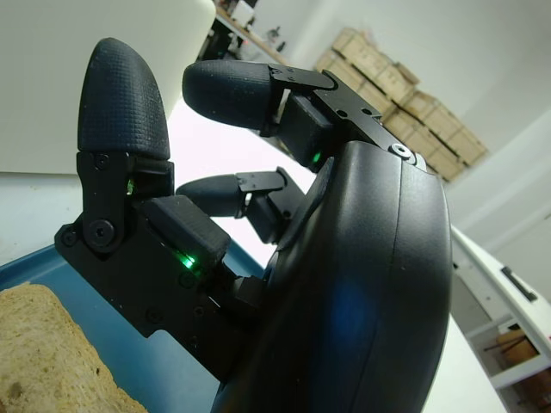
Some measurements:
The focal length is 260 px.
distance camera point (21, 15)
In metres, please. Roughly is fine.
0.12 metres.
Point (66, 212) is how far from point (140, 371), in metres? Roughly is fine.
0.12 metres.
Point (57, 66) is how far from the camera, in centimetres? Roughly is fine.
15 centimetres.
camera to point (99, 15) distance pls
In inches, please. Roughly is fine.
6 inches.
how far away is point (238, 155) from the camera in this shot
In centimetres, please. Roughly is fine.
44 centimetres.
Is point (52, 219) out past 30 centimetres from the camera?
No.
